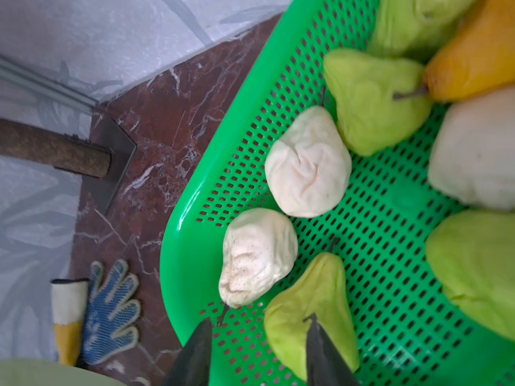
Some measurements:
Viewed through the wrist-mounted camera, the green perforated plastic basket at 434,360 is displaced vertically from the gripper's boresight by 10 cm down.
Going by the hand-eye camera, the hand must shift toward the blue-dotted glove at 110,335 down.
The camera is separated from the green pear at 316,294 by 18 cm.
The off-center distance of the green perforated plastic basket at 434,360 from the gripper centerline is 13 cm right.
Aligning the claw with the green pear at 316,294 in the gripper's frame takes 4 cm right and 5 cm down.
